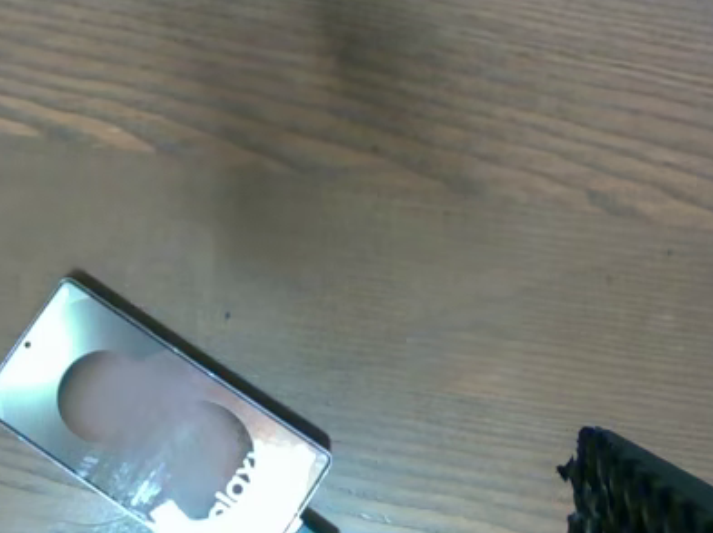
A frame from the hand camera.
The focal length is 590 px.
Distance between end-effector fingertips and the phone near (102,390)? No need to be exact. 22 centimeters.
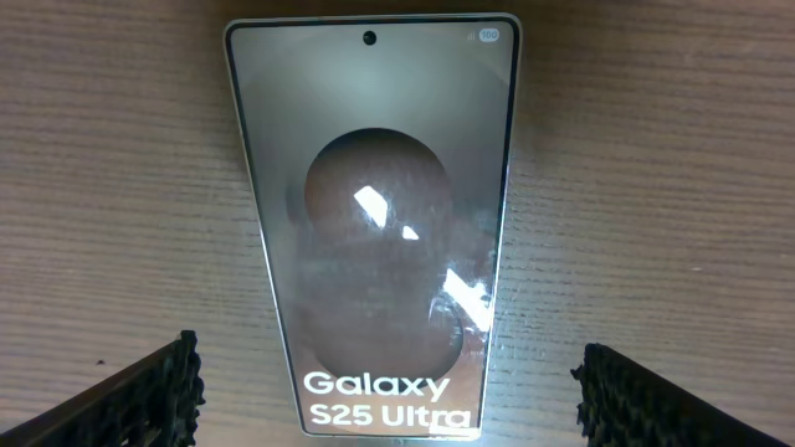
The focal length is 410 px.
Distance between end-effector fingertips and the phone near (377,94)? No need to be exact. 7 centimeters.
